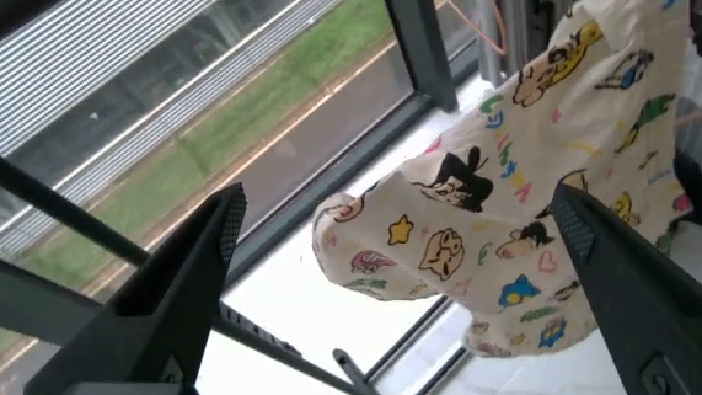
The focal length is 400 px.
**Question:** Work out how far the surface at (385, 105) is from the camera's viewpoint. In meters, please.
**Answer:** ~1.671 m

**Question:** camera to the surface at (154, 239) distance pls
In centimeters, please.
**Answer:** ~135.1 cm

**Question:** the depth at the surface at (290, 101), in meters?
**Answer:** ~1.410 m

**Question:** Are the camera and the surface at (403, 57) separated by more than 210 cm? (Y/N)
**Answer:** N

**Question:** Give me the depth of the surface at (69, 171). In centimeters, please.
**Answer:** ~111.6 cm

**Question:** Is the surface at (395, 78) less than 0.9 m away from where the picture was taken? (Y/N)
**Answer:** N

